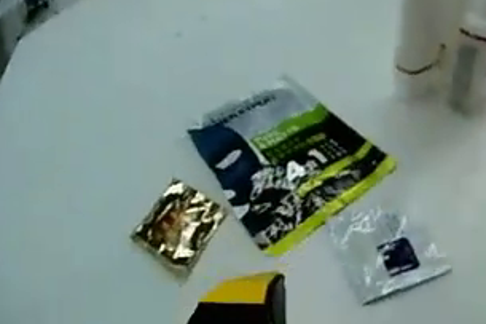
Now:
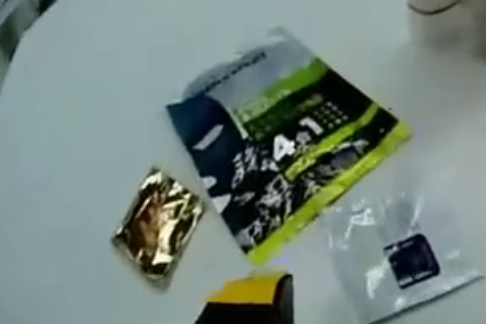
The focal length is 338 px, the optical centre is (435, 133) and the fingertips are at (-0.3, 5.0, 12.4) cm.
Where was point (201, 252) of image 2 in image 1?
[220, 249]
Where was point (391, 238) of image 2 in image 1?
[383, 239]
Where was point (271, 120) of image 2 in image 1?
[284, 149]
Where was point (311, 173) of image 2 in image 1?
[318, 191]
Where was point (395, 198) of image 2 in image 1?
[385, 213]
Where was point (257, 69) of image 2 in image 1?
[268, 108]
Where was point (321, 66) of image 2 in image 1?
[323, 110]
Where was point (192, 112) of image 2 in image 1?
[212, 138]
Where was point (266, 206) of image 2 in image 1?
[281, 215]
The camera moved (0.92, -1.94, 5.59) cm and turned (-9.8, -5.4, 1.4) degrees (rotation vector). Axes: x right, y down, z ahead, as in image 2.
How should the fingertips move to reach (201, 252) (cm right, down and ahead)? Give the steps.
Same point in image 1: (220, 249)
Lens distortion: too large to triangulate
Depth ≈ 14.3 cm
Right of the camera ≈ -12.8 cm
Down from the camera ≈ 6.5 cm
Offset = (right, down, depth) − fingertips = (-12.8, 6.5, 14.3) − (-0.3, 5.0, 12.4) = (-12.5, 1.5, 1.9) cm
Between the fingers? no
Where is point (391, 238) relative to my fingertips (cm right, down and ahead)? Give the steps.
Same point in image 1: (383, 239)
Lens distortion: small
With the camera's turn undone = (383, 239) rotated by (9.8, 5.4, -1.4) degrees = (418, 178)
Shift in y = 178 − 238 = -60 px
Pixels from centre = 178 − 133 = 45 px
Depth = (focal length × move down − pixels from centre × move ahead) / shift = (338 × (-1.94) − 45 × 5.59) / (-60) = (-655.72 − 251.55) / (-60) = -907.27 / (-60) = 15.1 cm
Right of the camera = (x − centre x) × depth / focal length = (391 − 435) × 15.1 / 338 = -2.0 cm
Down from the camera = (y − centre y) × depth / focal length = (238 − 133) × 15.1 / 338 = 4.7 cm
Offset = (right, down, depth) − fingertips = (-2.0, 4.7, 15.1) − (-0.3, 5.0, 12.4) = (-1.7, -0.3, 2.7) cm
Between the fingers? no
